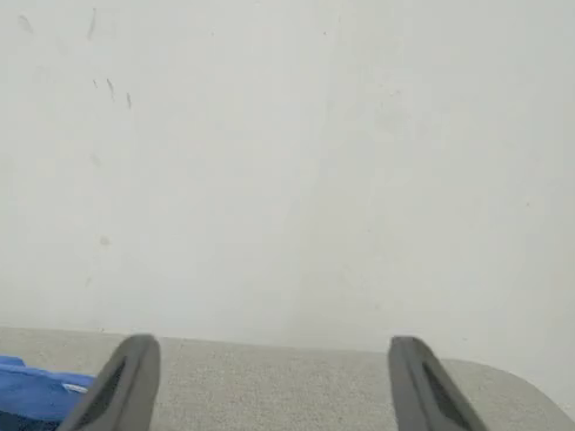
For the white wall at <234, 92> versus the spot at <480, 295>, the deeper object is the spot at <480, 295>.
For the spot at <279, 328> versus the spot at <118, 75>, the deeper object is the spot at <279, 328>.
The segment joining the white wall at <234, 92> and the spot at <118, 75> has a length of 117 millimeters.
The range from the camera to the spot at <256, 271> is 670 millimeters.
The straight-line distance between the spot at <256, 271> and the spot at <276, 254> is 31 millimeters.
